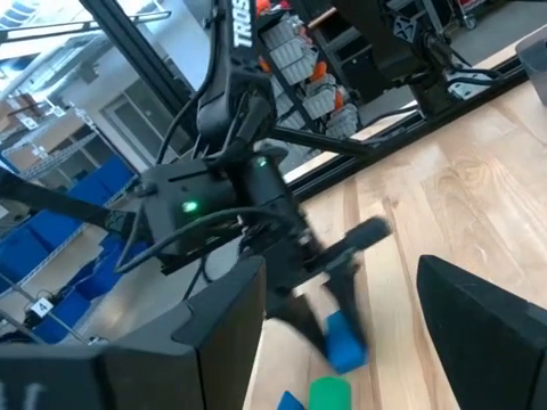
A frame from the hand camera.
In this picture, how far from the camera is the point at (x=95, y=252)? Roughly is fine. 326 cm
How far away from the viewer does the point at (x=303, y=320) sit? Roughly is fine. 35 cm
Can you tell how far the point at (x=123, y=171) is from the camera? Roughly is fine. 372 cm
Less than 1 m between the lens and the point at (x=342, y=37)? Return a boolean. false
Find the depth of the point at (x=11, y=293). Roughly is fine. 256 cm
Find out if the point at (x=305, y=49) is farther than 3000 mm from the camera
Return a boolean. false
